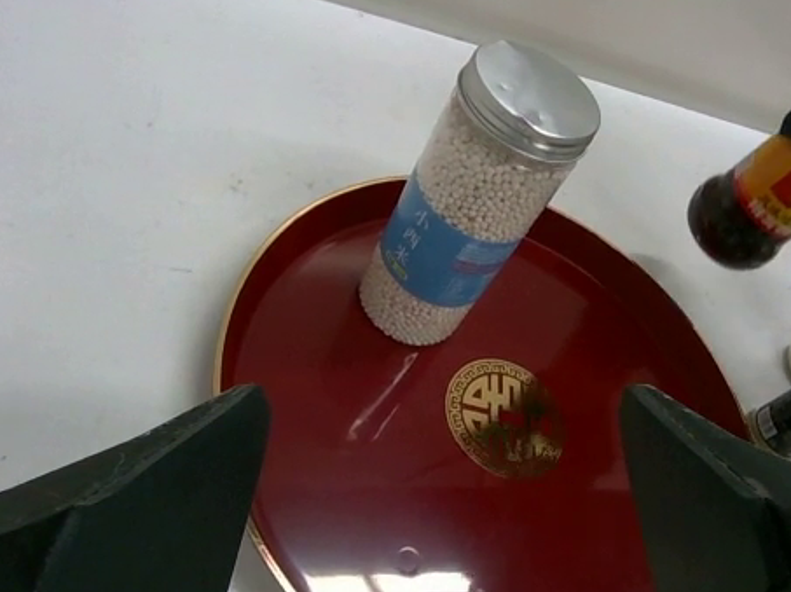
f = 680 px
Need the left-right offset of the tray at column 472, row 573 wrt the fingertips. In mm, please. No need to be exact. Answer in JSON. Positive means left.
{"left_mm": -9}

fingertips to the tray, forward component along the gripper's pointing direction only in mm? No need to be exact. Answer in JSON.
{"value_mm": 26}

